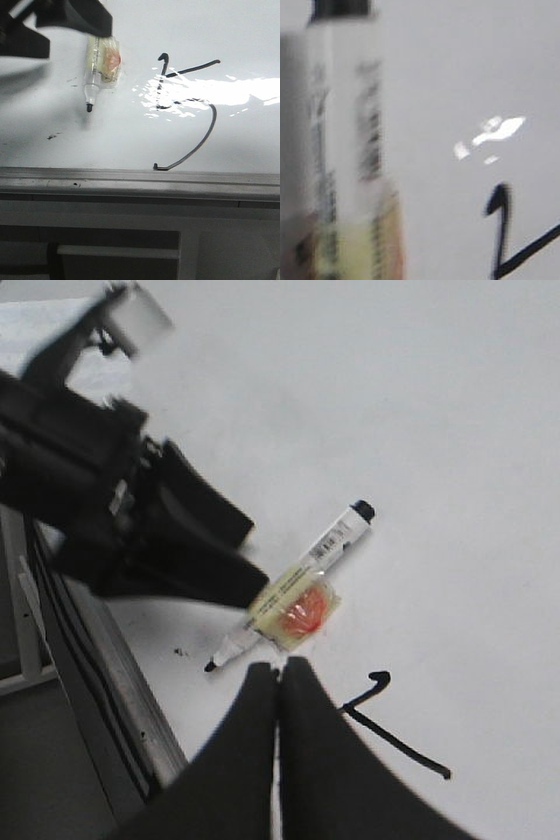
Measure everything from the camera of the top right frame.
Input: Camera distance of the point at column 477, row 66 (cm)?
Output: ~18.5cm
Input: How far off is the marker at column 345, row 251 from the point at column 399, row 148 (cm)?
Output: ~4.3cm
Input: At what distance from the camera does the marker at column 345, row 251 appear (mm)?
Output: ~136mm
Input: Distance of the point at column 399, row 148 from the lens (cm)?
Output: ~17.1cm
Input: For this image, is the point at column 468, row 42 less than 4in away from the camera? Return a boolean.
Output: false
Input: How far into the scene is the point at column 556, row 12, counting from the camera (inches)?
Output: ~7.9in
